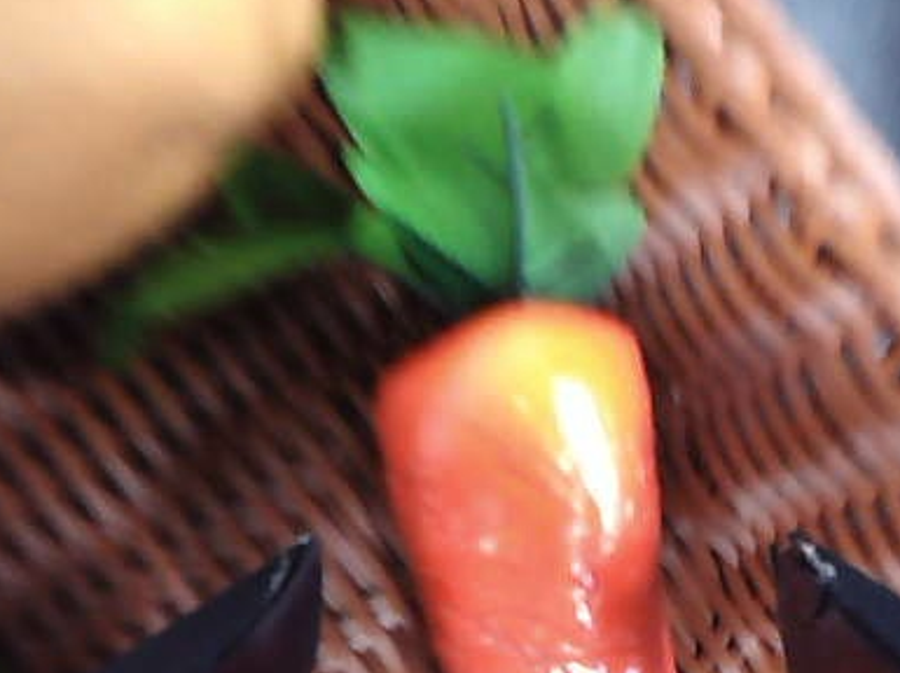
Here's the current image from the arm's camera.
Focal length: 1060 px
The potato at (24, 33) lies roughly 8.8 centimetres from the fingertips.
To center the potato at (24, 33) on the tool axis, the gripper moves 5.8 centimetres to the left and 6.3 centimetres up.
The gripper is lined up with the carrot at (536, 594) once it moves 0.3 centimetres to the left and 0.8 centimetres up.
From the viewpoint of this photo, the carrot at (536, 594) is 11.3 centimetres away.
